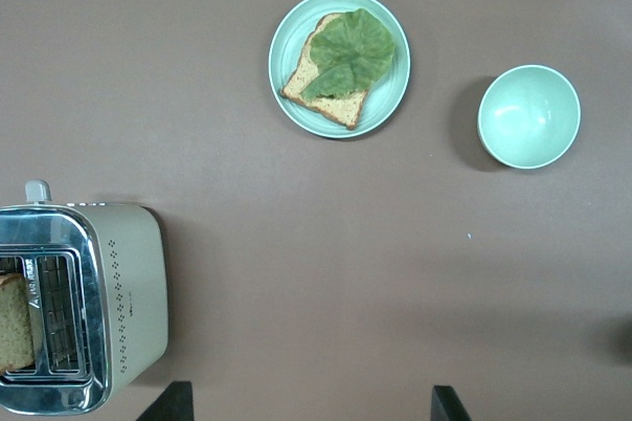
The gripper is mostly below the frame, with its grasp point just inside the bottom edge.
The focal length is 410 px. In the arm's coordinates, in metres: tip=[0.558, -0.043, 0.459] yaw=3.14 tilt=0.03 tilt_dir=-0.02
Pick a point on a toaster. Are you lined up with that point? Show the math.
Toaster: pixel (89, 260)
Going straight down, the gripper lands at: (341, 268)
Gap right in the image ≈ -0.279 m
Gap up in the image ≈ 0.035 m
Image right, in the arm's axes = (cos(yaw), sin(yaw)) = (cos(3.14), sin(3.14)) = (-1.000, 0.002)
Image up, in the arm's axes = (-sin(yaw), cos(yaw)) = (-0.002, -1.000)
Move = gap right × image right + gap up × image up = -0.279 × (-1.000, 0.002) + 0.035 × (-0.002, -1.000) = (0.279, -0.036) m
Target = tip + move = (0.558, -0.043) + (0.279, -0.036) = (0.837, -0.079) m
Length of the move = √(0.279² + (-0.036)²) = 0.281 m
Lined up (within 0.02 m)? 0.281 ≥ 0.02, so no
